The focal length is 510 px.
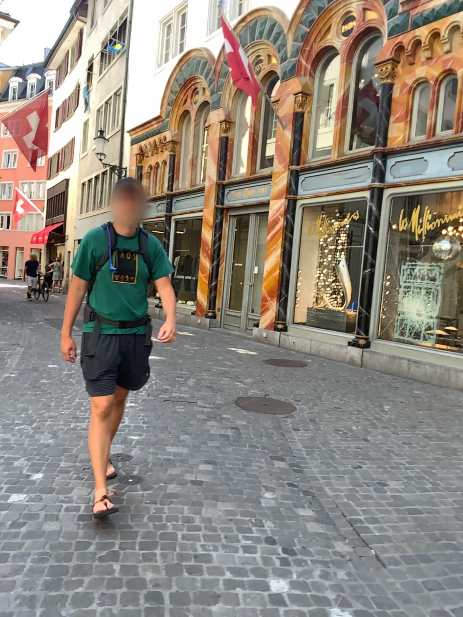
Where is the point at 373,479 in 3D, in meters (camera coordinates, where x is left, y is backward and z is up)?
(-1.03, -3.75, -1.26)

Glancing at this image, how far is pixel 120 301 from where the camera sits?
3064 mm

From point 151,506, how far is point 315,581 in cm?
102

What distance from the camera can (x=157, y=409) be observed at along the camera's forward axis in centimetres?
498

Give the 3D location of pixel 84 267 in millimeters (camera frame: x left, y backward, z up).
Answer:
(870, -3018, 230)

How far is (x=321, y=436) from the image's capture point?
4691 millimetres

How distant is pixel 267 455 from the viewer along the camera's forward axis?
407cm

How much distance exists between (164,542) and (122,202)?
1.82 m

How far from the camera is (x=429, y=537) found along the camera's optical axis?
9.63 ft

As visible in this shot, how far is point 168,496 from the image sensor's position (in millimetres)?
3109

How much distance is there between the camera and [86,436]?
3691 mm

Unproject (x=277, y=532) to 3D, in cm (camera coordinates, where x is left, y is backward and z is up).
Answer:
(-25, -282, -124)

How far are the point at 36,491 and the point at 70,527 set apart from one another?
1.70 ft

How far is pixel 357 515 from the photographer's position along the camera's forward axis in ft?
10.3

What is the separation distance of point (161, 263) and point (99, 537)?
1568mm

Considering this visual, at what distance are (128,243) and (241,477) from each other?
1773 millimetres

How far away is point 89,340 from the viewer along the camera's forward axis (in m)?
3.02
